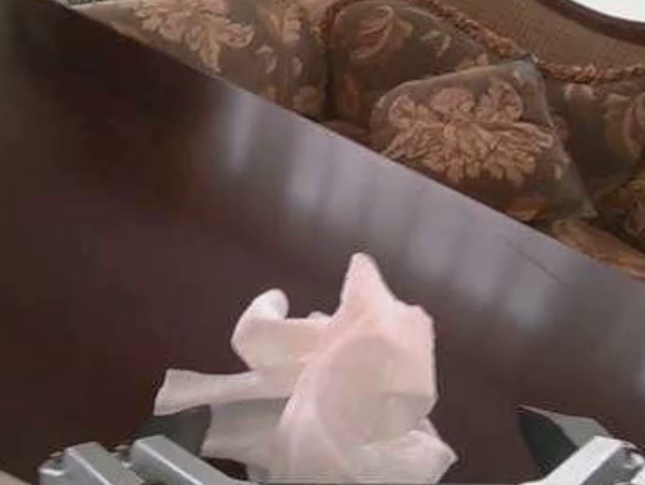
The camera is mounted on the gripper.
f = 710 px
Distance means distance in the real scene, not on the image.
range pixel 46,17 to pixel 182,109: 15.5 cm.
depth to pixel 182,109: 42.2 cm.
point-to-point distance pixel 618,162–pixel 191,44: 79.1 cm.
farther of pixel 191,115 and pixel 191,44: Pixel 191,44.
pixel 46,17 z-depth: 49.8 cm.
